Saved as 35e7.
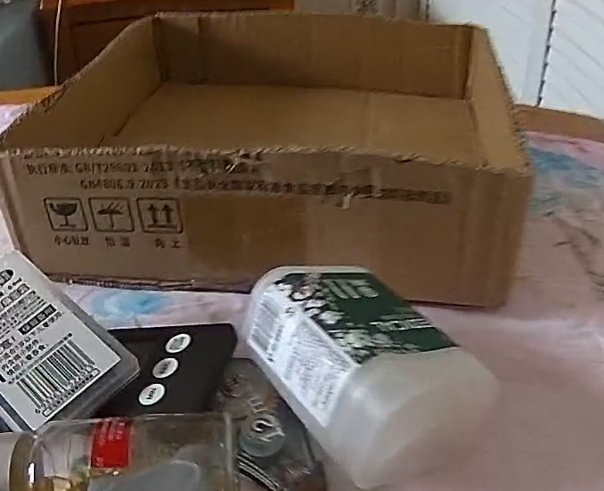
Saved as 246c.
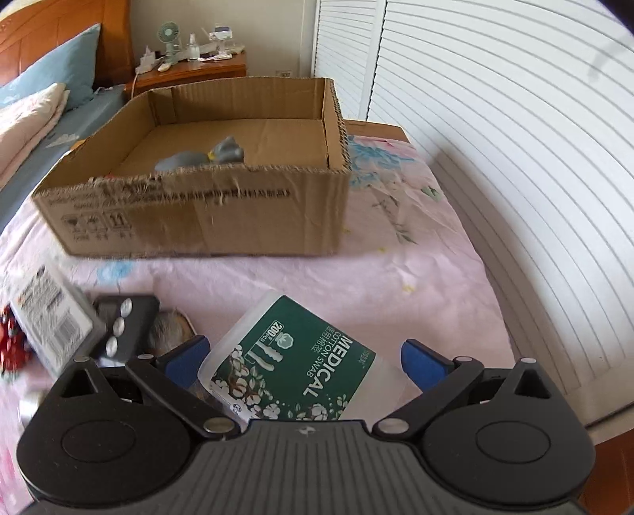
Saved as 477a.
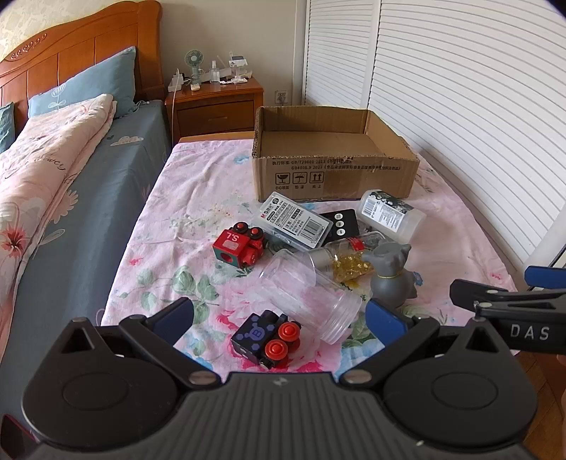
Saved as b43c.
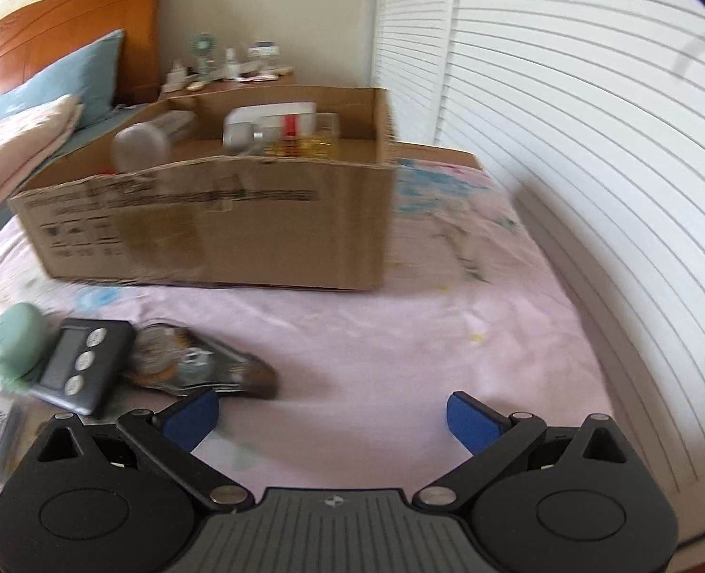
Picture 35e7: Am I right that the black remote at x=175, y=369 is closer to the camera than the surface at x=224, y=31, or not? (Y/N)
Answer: Y.
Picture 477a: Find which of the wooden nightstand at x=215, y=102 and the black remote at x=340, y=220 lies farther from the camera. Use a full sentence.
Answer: In terms of distance to the camera, between the wooden nightstand at x=215, y=102 and the black remote at x=340, y=220 the larger belongs to the wooden nightstand.
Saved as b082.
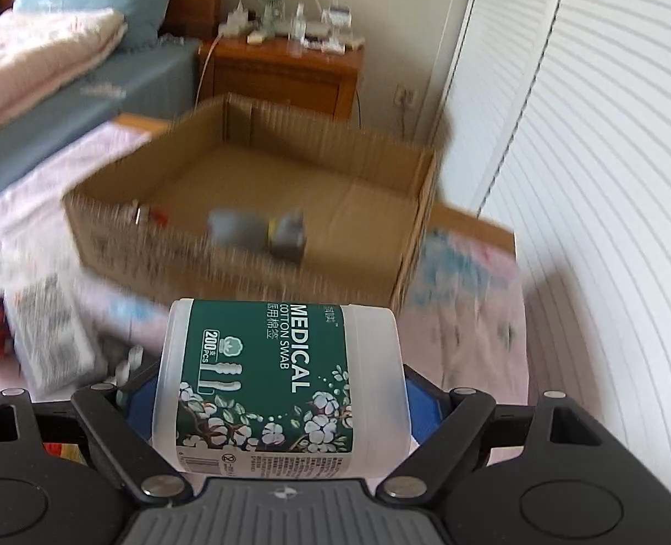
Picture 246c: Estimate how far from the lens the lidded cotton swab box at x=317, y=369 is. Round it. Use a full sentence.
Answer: The z-distance from the camera to the lidded cotton swab box at x=317, y=369 is 12cm.
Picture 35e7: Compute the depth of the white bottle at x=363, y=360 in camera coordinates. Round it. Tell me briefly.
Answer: The white bottle at x=363, y=360 is at a depth of 21cm.
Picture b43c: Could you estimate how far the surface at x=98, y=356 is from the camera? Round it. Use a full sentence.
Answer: Along the camera's viewing axis, the surface at x=98, y=356 is 13cm out.
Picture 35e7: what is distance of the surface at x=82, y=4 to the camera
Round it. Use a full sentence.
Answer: By my estimate, the surface at x=82, y=4 is 114cm from the camera.
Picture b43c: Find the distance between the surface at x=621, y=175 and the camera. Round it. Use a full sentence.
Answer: The distance between the lens and the surface at x=621, y=175 is 27cm.
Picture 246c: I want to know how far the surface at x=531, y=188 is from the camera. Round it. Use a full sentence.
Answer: The distance between the lens and the surface at x=531, y=188 is 27cm.
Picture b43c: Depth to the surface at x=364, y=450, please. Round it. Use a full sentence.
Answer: The estimated depth of the surface at x=364, y=450 from the camera is 13cm.
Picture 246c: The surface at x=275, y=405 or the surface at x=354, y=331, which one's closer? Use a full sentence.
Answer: Depth-wise, of the surface at x=354, y=331 and the surface at x=275, y=405, the nearer is the surface at x=275, y=405.
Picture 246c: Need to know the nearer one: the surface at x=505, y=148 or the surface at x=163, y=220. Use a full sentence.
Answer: Looking at the surface at x=505, y=148 and the surface at x=163, y=220, the camera sits closer to the surface at x=163, y=220.
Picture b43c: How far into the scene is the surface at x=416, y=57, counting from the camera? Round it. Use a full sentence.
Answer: The distance between the lens and the surface at x=416, y=57 is 80cm.
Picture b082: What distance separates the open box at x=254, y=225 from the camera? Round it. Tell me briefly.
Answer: The depth at the open box at x=254, y=225 is 29cm.
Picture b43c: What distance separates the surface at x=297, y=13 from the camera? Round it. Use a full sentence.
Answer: The surface at x=297, y=13 has a depth from the camera of 108cm.
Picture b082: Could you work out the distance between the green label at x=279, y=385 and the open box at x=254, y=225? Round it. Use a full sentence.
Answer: The open box at x=254, y=225 lies at a distance from the green label at x=279, y=385 of about 20cm.
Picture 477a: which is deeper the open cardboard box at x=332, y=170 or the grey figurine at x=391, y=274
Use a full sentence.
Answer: As for the open cardboard box at x=332, y=170 and the grey figurine at x=391, y=274, the farther away is the open cardboard box.
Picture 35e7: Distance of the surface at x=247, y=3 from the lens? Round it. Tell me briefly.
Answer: The camera is separated from the surface at x=247, y=3 by 117cm.
